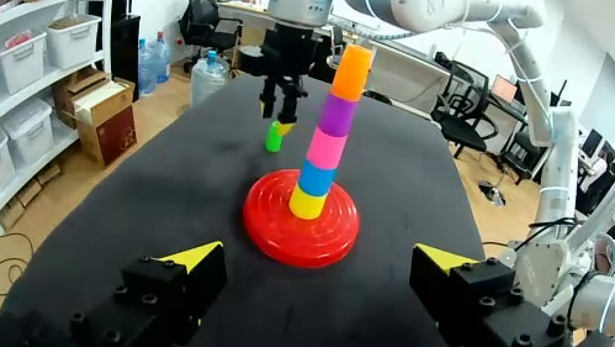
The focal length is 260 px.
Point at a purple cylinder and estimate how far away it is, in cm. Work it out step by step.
Location: (338, 114)
Edge pixels: (331, 134), (342, 99)
Apparent size = sqrt((342 - 331)**2 + (134 - 99)**2) = 37 px
Real size ~ 4.0 cm
Distance from the camera = focal length * real size / apparent size = 260 * 4.0 / 37 = 28.1 cm
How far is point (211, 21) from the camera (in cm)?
253.6
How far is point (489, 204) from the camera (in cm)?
201.0
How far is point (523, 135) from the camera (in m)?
1.65
